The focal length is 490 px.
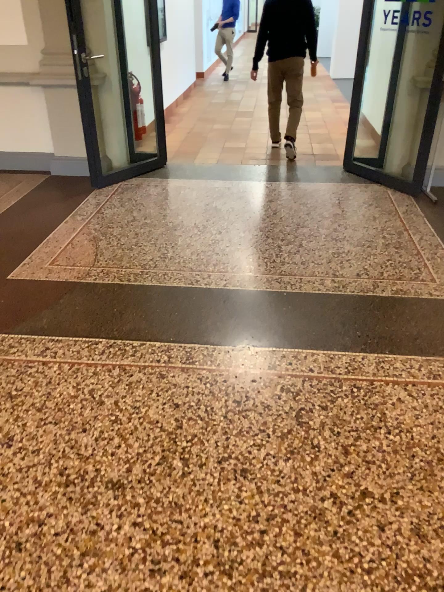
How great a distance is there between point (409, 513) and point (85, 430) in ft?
3.90

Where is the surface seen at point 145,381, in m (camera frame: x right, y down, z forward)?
(-0.33, 0.40, 2.13)

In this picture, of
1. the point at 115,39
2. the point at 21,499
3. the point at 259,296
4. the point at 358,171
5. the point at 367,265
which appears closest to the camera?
the point at 21,499

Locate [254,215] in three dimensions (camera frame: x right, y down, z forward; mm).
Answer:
(259, -580, 3805)

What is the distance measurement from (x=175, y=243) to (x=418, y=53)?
2614 mm

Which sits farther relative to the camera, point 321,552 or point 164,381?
point 164,381

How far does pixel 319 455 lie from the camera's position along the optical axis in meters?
1.78

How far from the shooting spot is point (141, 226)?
3.62 metres

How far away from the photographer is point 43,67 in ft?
14.4

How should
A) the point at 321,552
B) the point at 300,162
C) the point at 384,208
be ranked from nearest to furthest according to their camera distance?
the point at 321,552 → the point at 384,208 → the point at 300,162

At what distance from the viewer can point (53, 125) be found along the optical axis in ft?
15.1

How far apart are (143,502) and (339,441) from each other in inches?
29.5

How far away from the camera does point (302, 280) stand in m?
2.93

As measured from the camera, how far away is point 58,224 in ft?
12.1

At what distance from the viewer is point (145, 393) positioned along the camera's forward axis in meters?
2.07

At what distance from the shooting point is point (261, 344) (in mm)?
2363

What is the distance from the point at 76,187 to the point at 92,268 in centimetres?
164

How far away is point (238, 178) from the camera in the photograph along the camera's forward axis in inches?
180

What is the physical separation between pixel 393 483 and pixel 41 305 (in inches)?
77.1

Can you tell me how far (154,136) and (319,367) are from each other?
3333 millimetres

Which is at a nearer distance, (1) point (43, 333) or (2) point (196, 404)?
(2) point (196, 404)

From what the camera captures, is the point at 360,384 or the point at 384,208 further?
the point at 384,208

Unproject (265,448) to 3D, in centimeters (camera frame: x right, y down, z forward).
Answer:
(17, 59, 181)
